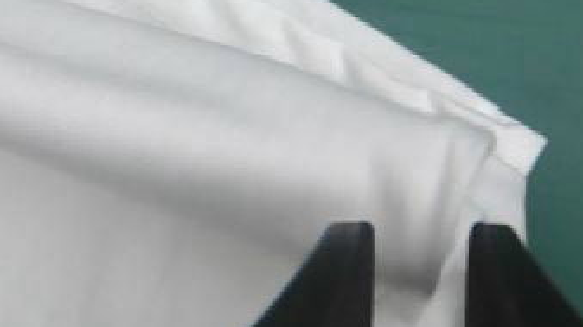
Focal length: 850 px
forward reach from the fingertips to the cloth seen at [120, 121]	8.9 centimetres.
the cloth seen at [120, 121] offset from gripper (L/R)	Left: 7.3 centimetres.
